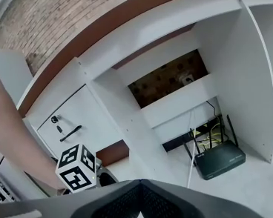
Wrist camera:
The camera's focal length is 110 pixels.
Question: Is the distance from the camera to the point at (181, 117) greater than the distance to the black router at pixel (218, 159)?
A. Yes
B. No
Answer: A

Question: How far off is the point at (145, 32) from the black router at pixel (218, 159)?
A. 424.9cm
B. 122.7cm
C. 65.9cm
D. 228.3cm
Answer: C

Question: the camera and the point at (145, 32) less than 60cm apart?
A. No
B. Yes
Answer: B

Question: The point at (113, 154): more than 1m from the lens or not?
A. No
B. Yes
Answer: A

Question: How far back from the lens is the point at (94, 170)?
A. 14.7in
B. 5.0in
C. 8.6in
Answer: C

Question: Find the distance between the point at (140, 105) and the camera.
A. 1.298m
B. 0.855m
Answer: B

